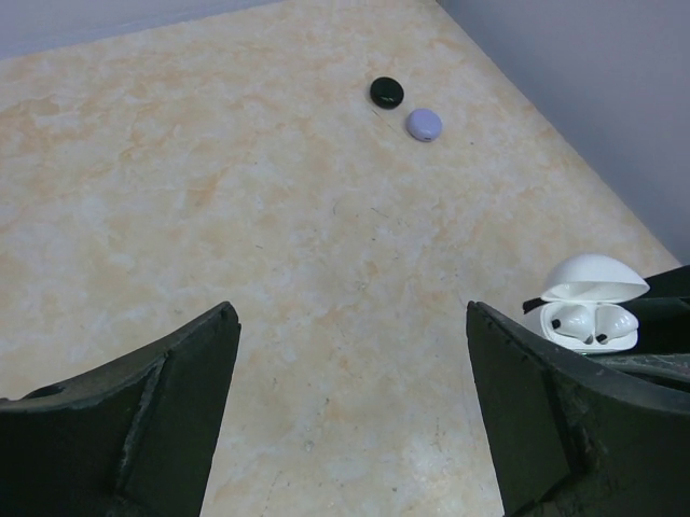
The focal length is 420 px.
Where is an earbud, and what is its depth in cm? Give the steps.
Position in the image: (617, 322)
Opposite edges: (596, 324), (637, 324)
Apparent span = 637 - 596 = 41 px
Real span ≈ 1.7 cm
Depth = focal length * real span / apparent span = 420 * 1.7 / 41 = 17.4 cm
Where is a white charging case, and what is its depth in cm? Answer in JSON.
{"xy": [593, 280], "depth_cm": 16.6}
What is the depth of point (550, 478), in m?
0.086
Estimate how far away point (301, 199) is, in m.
0.495
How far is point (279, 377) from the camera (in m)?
0.404
